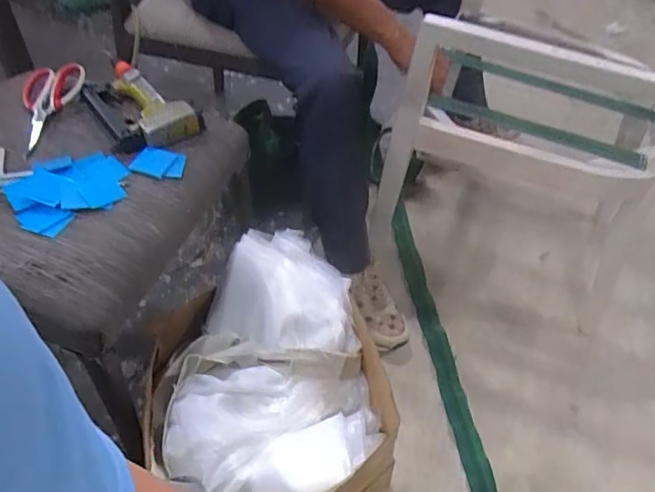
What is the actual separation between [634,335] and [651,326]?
5.9 centimetres

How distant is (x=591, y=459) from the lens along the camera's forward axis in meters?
1.003

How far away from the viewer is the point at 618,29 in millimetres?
2154

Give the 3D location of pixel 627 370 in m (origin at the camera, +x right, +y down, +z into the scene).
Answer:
(0.627, 0.260, 1.133)

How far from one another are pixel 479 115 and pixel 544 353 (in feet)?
1.712

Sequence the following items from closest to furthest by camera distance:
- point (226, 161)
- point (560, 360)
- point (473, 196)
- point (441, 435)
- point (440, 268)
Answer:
point (226, 161) → point (441, 435) → point (560, 360) → point (440, 268) → point (473, 196)

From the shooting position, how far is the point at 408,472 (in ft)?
3.136

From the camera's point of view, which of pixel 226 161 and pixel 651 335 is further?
pixel 651 335

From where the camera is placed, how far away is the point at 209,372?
76.8cm

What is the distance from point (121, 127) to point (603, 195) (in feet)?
2.662

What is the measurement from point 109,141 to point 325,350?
0.455 m

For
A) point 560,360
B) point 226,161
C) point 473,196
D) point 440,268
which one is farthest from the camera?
point 473,196

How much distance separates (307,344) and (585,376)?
64.5 centimetres

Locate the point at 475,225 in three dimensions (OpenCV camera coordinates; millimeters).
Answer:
(361, -51, 1321)

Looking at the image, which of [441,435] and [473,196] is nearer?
[441,435]

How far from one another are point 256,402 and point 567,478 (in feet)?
1.958

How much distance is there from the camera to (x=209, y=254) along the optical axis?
126.4 cm

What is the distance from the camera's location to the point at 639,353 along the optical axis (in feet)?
3.821

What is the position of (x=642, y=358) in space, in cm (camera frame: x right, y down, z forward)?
(67.7, 24.1, 116.3)

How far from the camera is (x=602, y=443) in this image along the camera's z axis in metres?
1.031

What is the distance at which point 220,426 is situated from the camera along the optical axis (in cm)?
73.7

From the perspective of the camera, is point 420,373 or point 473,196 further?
point 473,196

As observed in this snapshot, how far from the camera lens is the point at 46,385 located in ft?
0.819
